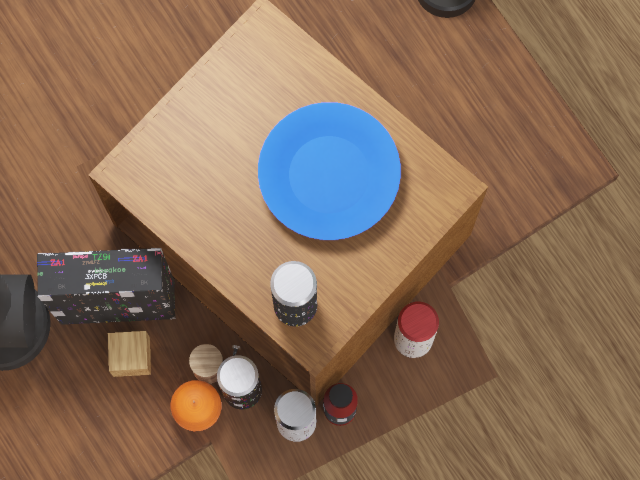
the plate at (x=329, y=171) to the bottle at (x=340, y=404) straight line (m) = 0.30
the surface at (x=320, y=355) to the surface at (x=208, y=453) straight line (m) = 1.14
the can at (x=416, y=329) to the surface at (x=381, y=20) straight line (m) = 0.49
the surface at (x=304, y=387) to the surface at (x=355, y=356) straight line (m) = 0.09
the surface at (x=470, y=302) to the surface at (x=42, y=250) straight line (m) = 1.10
